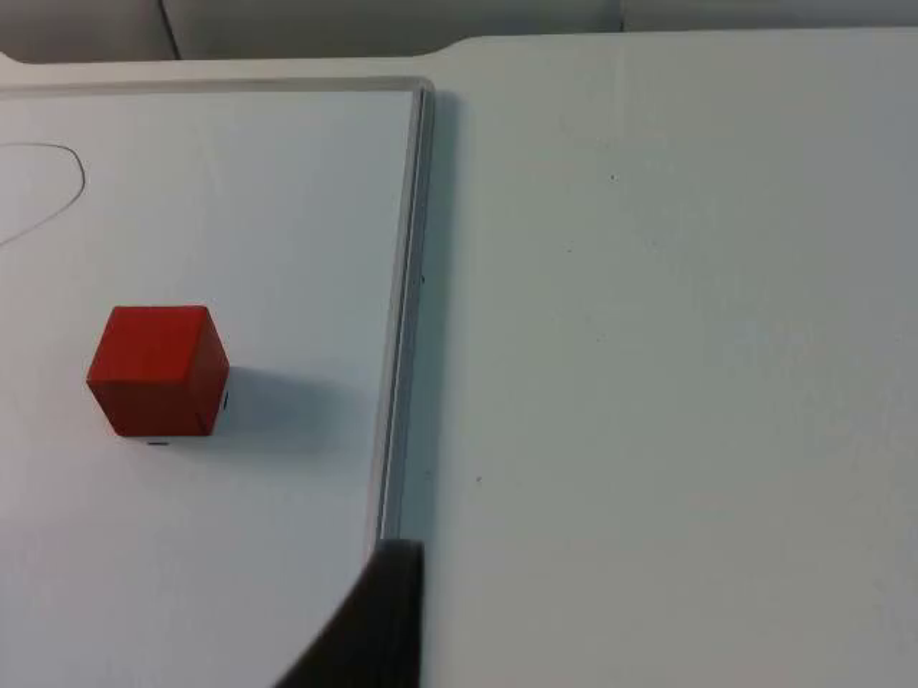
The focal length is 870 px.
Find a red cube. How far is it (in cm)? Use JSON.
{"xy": [155, 370], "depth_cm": 42.5}
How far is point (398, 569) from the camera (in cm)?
10.5
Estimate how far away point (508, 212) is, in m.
0.584
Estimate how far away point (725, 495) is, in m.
0.433
